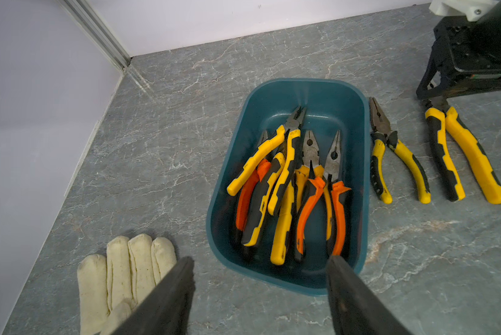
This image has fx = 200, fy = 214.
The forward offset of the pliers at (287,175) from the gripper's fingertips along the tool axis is 15.1 centimeters.
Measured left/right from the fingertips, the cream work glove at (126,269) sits 17.4 centimeters to the left.
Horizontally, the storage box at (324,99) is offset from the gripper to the right.
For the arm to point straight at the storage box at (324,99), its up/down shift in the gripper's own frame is 1.5 centimeters up.
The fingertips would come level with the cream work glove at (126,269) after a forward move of 11.5 centimeters.
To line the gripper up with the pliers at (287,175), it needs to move 3.9 centimeters to the right.
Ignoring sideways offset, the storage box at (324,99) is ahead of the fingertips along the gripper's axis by 24.9 centimeters.
